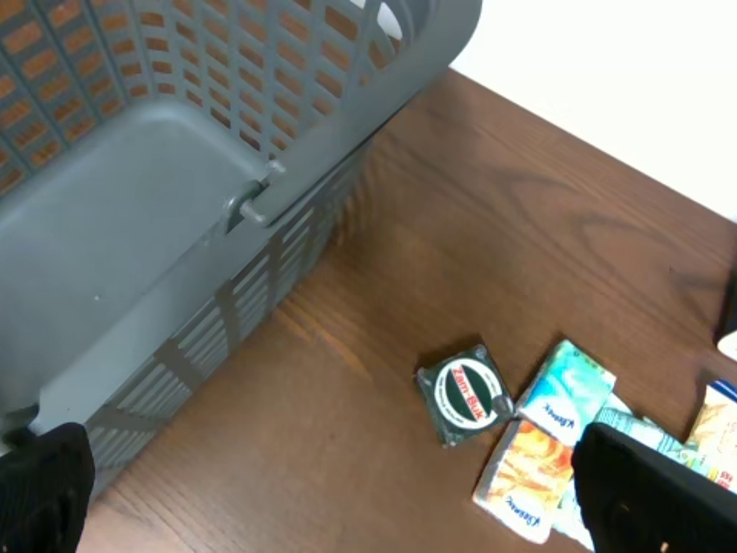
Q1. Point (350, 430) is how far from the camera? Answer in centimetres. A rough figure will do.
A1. 40 centimetres.

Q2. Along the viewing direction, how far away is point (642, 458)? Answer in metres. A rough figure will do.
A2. Looks like 0.08 metres.

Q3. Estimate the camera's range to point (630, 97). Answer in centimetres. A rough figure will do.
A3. Roughly 49 centimetres from the viewpoint.

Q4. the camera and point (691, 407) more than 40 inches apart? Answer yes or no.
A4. no

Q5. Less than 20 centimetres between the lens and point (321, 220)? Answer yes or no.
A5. no

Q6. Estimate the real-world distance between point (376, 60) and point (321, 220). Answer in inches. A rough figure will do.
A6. I get 4 inches.

